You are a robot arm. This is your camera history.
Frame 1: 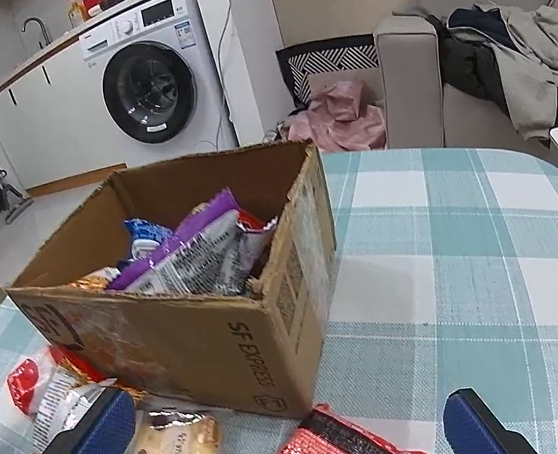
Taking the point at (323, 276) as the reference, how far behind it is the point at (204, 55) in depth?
125.7 centimeters.

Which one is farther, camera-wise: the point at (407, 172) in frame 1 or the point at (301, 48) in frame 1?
The point at (301, 48) in frame 1 is further.

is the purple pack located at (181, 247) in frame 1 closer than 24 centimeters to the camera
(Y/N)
Y

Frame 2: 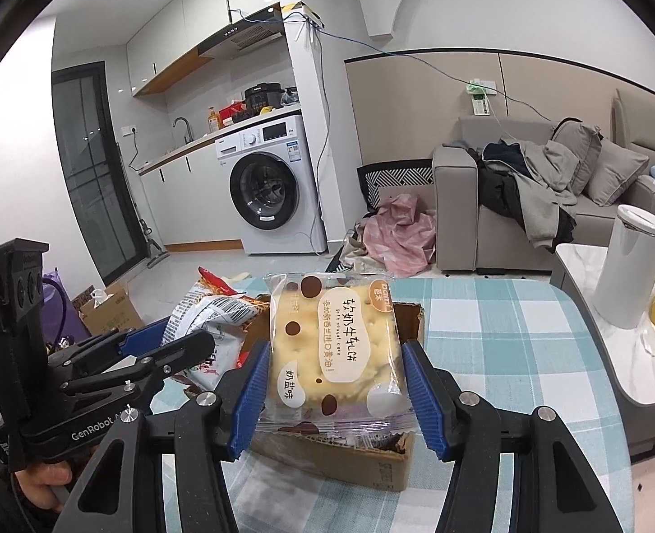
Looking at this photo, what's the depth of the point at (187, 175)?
About 201.4 centimeters from the camera.

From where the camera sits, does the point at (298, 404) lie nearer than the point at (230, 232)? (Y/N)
Y

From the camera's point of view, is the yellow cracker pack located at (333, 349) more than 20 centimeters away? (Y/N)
N

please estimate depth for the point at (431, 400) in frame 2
Roughly 7.5 centimeters.

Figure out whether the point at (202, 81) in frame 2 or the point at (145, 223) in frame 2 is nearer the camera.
The point at (202, 81) in frame 2, it seems.

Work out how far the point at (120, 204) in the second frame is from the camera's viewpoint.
About 216.9 centimeters.

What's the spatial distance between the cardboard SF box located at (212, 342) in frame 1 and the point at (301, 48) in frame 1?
I'd say 204.1 centimeters.

